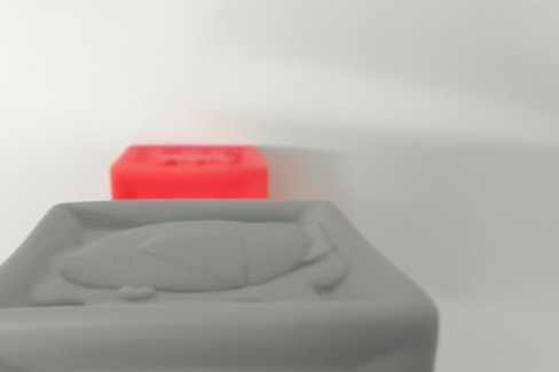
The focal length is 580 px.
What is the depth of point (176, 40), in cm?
23.4
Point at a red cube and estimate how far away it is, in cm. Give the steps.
Location: (150, 169)
Edge pixels: (111, 172), (267, 172)
Span in pixels = 267 - 111 = 156 px
Actual span ≈ 5.3 cm
Depth = focal length × actual span / span in pixels = 580 × 5.3 / 156 = 19.7 cm
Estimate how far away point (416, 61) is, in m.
0.236
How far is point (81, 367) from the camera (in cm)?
6.8
